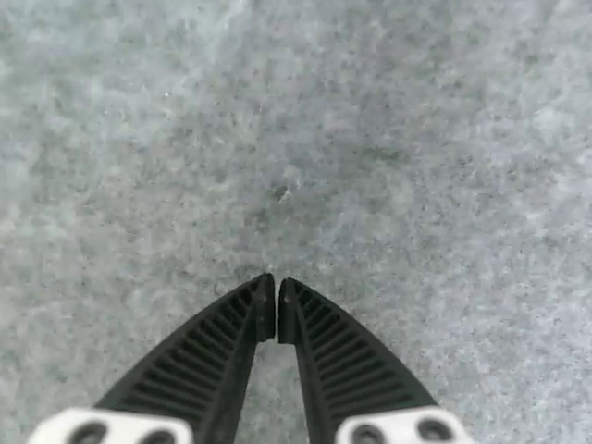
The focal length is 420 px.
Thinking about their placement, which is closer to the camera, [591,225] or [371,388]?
[371,388]

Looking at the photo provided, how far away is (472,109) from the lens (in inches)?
5.25

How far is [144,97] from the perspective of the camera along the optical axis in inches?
4.88

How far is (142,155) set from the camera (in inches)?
4.94

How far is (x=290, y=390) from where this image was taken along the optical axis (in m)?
0.134

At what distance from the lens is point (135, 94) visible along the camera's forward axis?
12.4 cm

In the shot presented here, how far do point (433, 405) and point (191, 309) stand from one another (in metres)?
0.078

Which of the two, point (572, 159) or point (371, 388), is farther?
point (572, 159)

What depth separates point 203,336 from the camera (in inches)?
3.82

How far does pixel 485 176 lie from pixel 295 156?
62 mm

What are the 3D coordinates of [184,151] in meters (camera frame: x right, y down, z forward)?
(-0.032, -0.020, 0.126)

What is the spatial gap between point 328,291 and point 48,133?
0.317 feet

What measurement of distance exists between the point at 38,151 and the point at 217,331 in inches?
3.01

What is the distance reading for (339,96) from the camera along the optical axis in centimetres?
12.9

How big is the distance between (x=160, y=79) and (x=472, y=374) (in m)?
0.137

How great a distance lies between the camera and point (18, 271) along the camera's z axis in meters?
0.126

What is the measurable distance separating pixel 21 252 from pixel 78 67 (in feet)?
0.187

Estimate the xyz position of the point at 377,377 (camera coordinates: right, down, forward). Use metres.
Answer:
(0.018, 0.033, 0.087)

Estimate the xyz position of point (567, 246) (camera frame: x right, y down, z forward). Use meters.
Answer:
(0.092, 0.010, 0.141)

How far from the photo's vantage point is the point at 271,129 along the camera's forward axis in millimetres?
128
